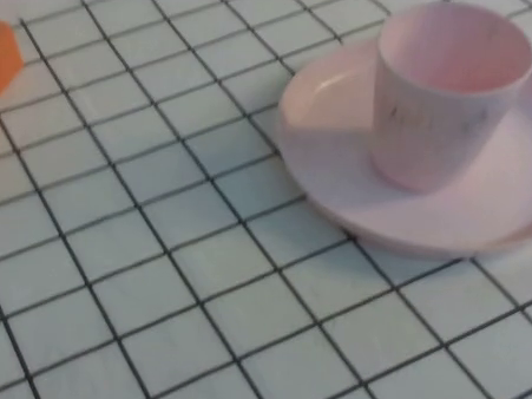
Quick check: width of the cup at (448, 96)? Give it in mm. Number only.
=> 71
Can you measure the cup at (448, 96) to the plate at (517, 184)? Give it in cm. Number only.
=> 10.1
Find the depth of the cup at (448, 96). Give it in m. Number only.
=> 0.351
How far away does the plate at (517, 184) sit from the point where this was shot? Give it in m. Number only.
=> 0.421
